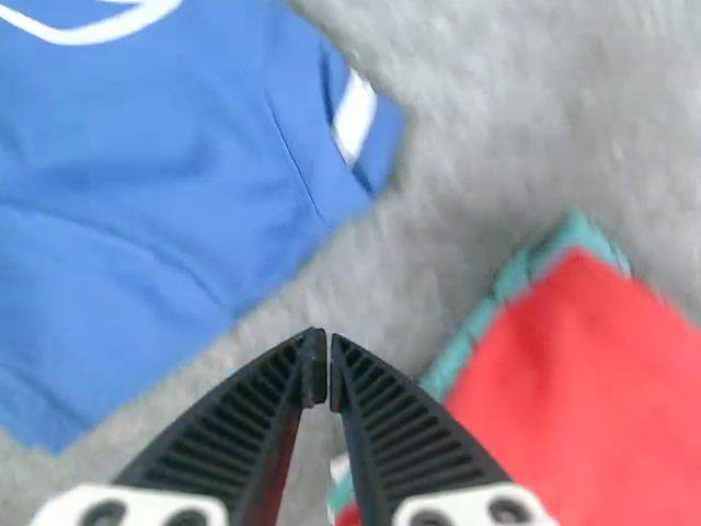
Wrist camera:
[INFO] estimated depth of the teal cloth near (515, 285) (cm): 21.4
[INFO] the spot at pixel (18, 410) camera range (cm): 21.8
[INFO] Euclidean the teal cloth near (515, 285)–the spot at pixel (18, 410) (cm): 22.6
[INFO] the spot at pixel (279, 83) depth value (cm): 20.8
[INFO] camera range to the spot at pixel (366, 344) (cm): 24.2
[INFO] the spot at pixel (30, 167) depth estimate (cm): 19.7
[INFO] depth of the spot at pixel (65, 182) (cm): 20.1
